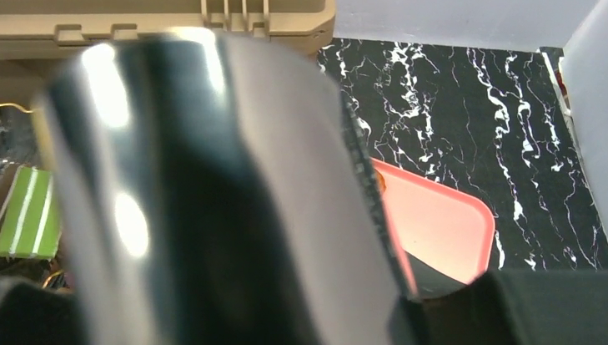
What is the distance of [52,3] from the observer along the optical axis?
329 millimetres

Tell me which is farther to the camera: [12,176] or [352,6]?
[352,6]

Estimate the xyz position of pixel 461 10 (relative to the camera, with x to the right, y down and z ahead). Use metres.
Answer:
(0.252, -0.259, 0.569)

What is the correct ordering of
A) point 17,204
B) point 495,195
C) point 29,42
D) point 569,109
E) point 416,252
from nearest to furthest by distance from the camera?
1. point 17,204
2. point 29,42
3. point 416,252
4. point 495,195
5. point 569,109

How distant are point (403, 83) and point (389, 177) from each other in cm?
17.5

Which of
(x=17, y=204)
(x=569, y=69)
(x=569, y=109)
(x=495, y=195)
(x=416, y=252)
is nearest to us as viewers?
(x=17, y=204)

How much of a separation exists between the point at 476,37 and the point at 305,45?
1.289 feet

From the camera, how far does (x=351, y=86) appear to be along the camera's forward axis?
0.556 m

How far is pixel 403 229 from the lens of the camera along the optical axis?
1.457ft

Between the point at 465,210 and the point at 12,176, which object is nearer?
the point at 12,176

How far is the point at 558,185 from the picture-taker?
0.482m

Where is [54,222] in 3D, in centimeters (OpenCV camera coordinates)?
(-19.2, 3.9, 28.3)

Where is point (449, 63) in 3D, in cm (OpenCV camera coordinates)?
(23.9, -18.0, 58.6)

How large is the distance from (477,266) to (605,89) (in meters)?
0.342

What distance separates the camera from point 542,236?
0.446 meters

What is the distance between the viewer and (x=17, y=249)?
0.870 ft

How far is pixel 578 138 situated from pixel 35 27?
27.20 inches

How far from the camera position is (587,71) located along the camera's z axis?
54.9 centimetres

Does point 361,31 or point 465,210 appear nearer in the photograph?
point 465,210

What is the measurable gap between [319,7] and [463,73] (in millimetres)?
334

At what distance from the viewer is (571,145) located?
1.687 ft

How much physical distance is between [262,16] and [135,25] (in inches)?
4.65

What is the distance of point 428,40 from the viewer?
606 millimetres
